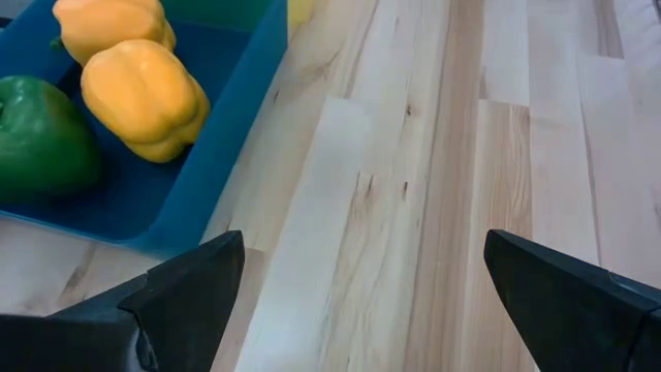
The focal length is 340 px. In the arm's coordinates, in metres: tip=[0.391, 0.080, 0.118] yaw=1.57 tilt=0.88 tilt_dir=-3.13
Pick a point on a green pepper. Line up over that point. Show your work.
Green pepper: at (49, 146)
Where the gripper would land: (352, 316)
Error right in the picture ≈ -0.185 m
Error up in the picture ≈ 0.086 m
Picture right, in the arm's axes = (cos(yaw), sin(yaw)) = (cos(1.57), sin(1.57)) = (0.001, 1.000)
Picture up, in the arm's axes = (-sin(yaw), cos(yaw)) = (-1.000, 0.001)
Move = error right × picture right + error up × picture up = -0.185 × (0.001, 1.000) + 0.086 × (-1.000, 0.001) = (-0.086, -0.185) m
Target = tip + move = (0.391, 0.080) + (-0.086, -0.185) = (0.305, -0.105) m
Distance to move = √((-0.086)² + (-0.185)²) = 0.204 m
Lined up already (within 0.02 m)? 0.204 ≥ 0.02, so no
